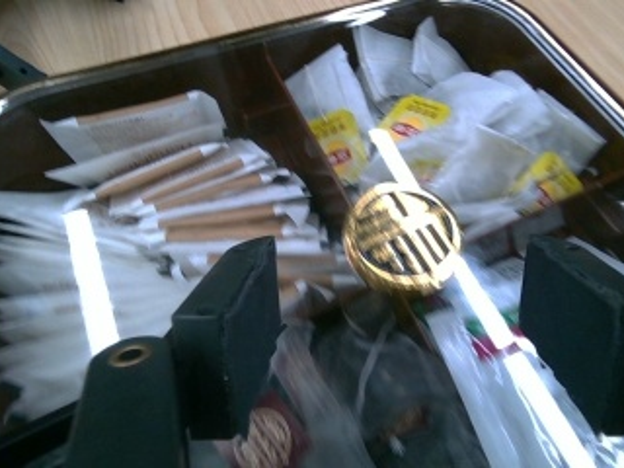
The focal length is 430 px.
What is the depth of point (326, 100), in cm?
19.5
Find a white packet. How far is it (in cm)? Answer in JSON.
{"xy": [90, 135], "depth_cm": 17.1}
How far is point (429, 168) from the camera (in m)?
0.172
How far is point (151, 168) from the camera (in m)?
0.174
